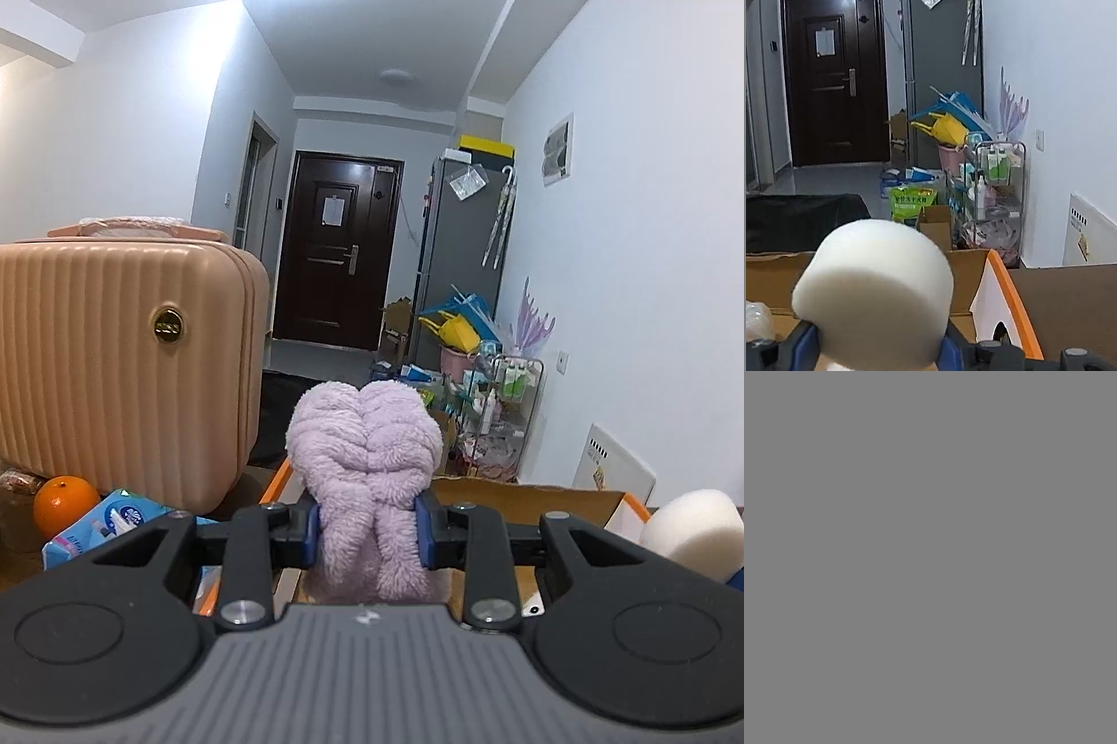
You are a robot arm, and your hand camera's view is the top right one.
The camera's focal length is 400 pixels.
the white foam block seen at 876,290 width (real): 4.8 cm
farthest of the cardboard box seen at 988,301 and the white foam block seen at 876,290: the cardboard box
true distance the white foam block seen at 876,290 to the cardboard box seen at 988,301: 23.1 cm
